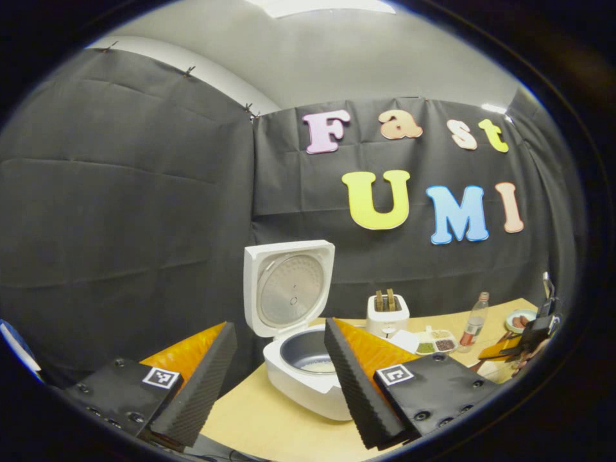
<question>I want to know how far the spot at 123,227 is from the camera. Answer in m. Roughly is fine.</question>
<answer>0.48 m</answer>
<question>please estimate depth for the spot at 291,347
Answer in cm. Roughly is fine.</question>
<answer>43 cm</answer>
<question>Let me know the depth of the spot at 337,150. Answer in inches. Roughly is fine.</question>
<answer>42 in</answer>
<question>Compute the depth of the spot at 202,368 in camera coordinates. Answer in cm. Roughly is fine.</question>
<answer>7 cm</answer>
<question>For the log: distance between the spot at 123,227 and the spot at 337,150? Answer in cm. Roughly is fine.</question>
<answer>111 cm</answer>
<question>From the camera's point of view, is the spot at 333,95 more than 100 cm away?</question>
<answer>Yes</answer>
